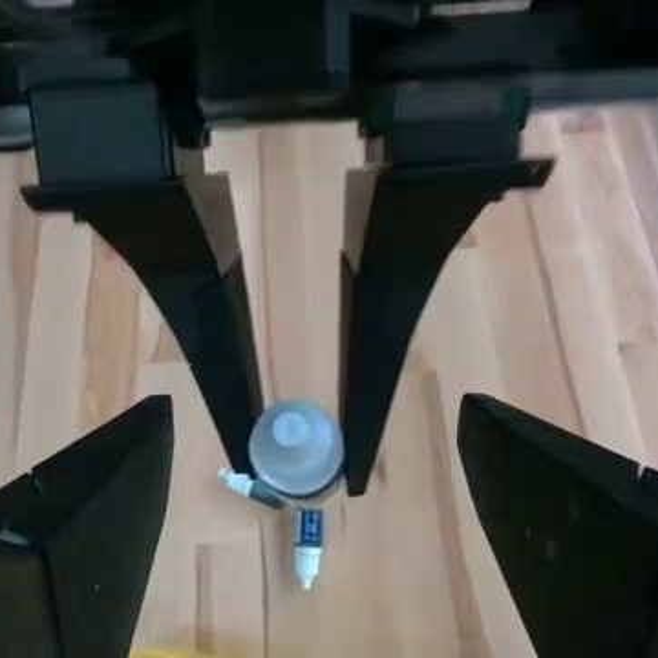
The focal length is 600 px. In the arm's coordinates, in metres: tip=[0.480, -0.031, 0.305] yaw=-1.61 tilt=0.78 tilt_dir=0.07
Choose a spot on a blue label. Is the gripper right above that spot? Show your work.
Blue label: at (309, 518)
Going straight down, the gripper lands at: (330, 426)
Gap right in the image: about -0.018 m
Gap up in the image: about 0.013 m, after correcting for the viewing angle (in raw pixels, the point is below the landing spot)
Image right, in the arm's axes = (cos(yaw), sin(yaw)) = (cos(-1.61), sin(-1.61)) = (-0.039, -0.999)
Image up, in the arm's axes = (-sin(yaw), cos(yaw)) = (0.999, -0.039)
Move = gap right * image right + gap up * image up = -0.018 * (-0.039, -0.999) + 0.013 * (0.999, -0.039) = (0.014, 0.017) m
Target = tip + move = (0.480, -0.031) + (0.014, 0.017) = (0.494, -0.014) m
Length of the move = sqrt(0.014^2 + 0.017^2) = 0.022 m
Lined up (within 0.02 m)? 0.022 >= 0.02, so no
